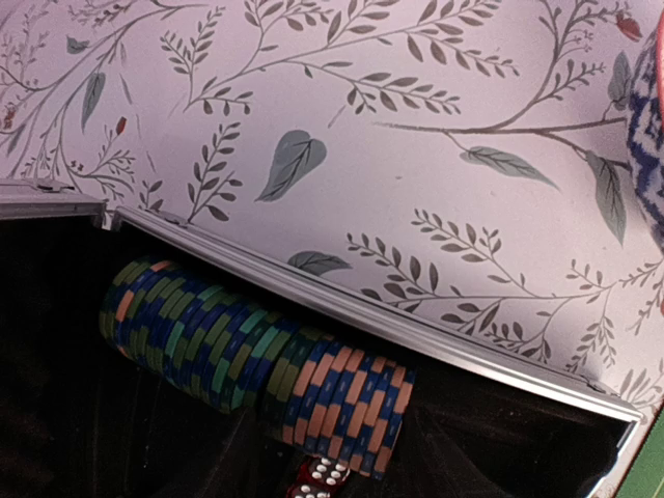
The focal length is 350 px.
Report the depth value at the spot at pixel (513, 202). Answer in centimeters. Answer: 11.8 cm
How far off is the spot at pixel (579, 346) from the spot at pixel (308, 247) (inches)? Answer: 4.6 in
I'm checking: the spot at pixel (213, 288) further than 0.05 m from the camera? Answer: yes
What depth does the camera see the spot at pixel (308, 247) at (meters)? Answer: 0.130 m
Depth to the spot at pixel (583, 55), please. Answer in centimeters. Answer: 10.9 cm
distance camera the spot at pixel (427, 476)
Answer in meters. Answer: 0.067 m
